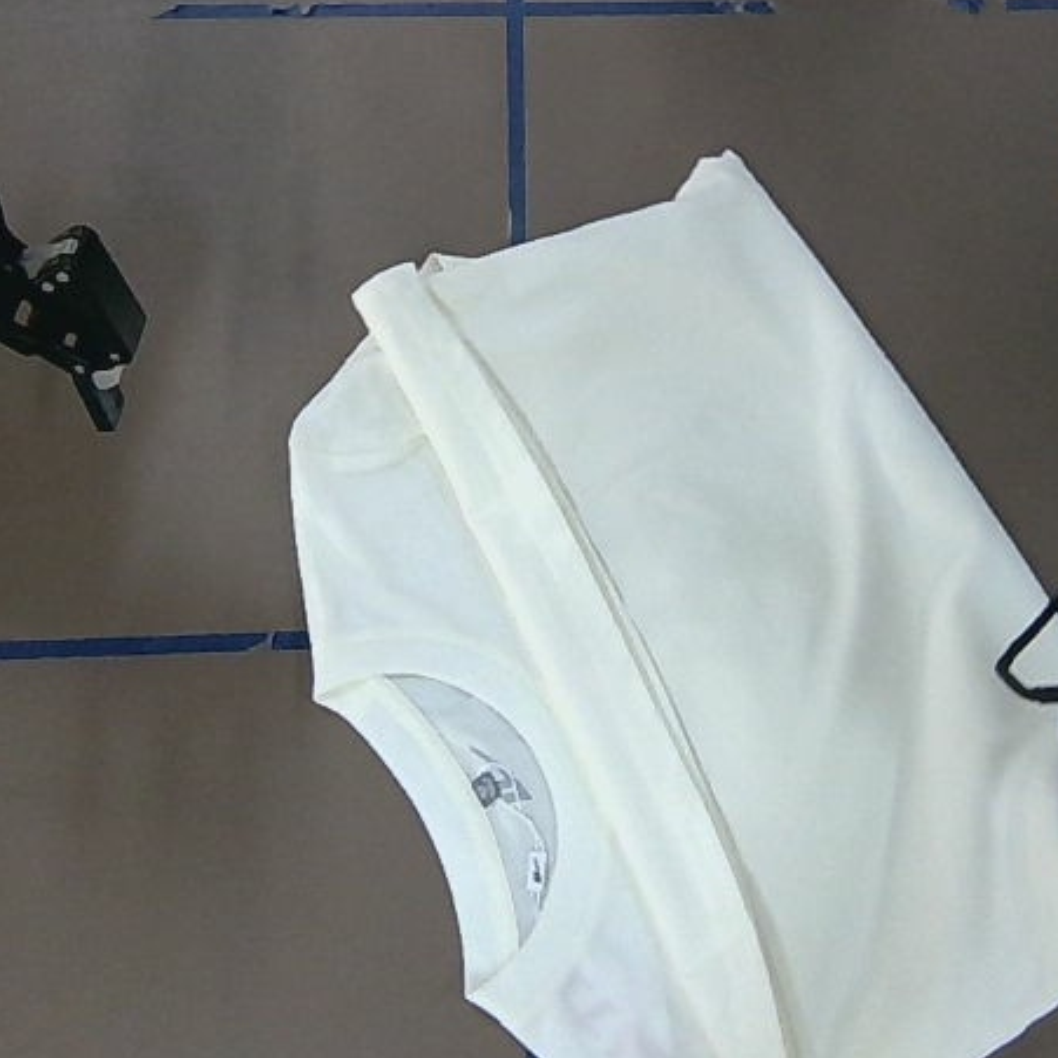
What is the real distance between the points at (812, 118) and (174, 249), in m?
0.382
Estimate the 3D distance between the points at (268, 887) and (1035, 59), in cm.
65.9
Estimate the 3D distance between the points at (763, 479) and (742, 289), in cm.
10.7
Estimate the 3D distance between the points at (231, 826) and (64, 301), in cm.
26.9
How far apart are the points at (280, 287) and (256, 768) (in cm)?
27.3
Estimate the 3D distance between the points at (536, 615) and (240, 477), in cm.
17.8
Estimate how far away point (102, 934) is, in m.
0.763
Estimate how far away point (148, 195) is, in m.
0.929
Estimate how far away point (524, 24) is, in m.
0.993
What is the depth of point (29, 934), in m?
0.763
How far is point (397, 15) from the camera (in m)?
0.992
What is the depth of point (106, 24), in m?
0.977
